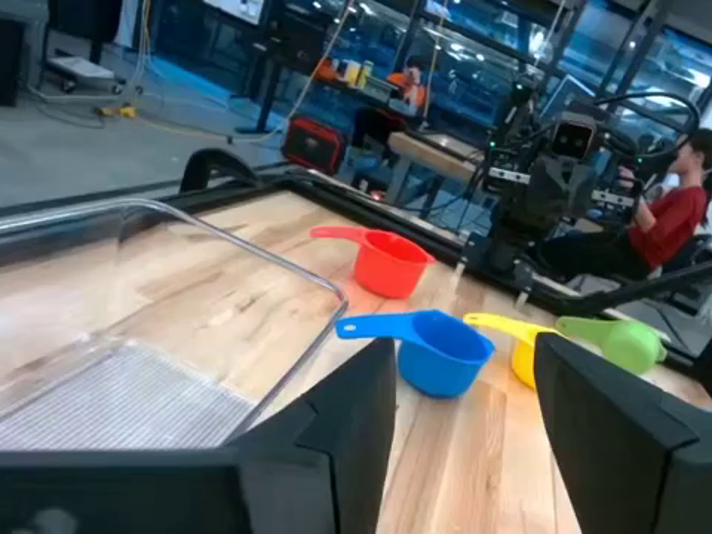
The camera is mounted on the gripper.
(1) If I nudge the yellow measuring cup located at (522, 331) away from the red cup located at (393, 260), which way does it travel in the photo, right or left?
Solution: Right
(2) Suppose the red cup located at (393, 260) is centered in the frame; which way should the camera turn to center the yellow measuring cup located at (522, 331) instead, left or right?
Solution: Right
